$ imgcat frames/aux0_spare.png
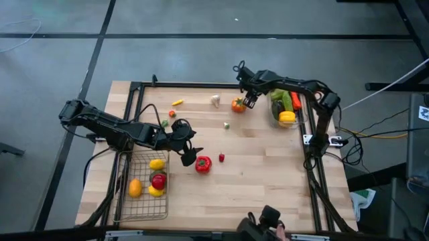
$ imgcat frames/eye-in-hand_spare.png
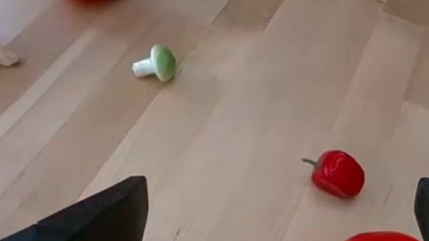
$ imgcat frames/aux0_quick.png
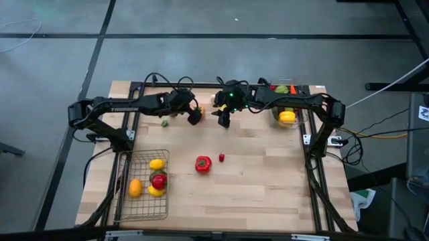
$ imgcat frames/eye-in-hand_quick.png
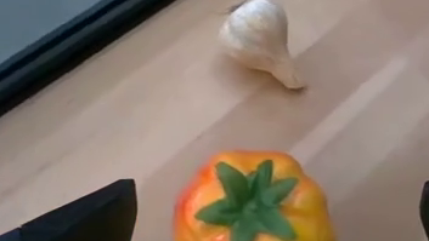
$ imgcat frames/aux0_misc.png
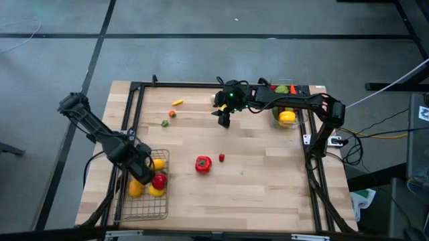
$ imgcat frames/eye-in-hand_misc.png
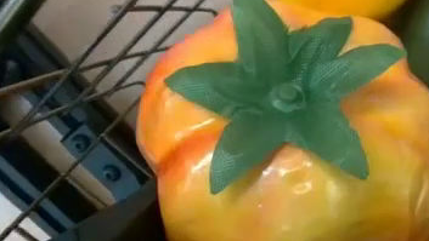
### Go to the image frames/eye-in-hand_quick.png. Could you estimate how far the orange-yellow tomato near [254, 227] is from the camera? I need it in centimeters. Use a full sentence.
The orange-yellow tomato near [254, 227] has a depth from the camera of 16.8 centimetres.

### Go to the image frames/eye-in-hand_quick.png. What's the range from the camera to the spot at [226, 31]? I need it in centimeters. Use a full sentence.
The spot at [226, 31] appears at a camera distance of 25.1 centimetres.

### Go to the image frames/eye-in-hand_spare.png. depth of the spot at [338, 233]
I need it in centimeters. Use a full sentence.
The estimated depth of the spot at [338, 233] from the camera is 26.7 centimetres.

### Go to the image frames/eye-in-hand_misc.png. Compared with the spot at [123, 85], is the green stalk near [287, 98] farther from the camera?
no

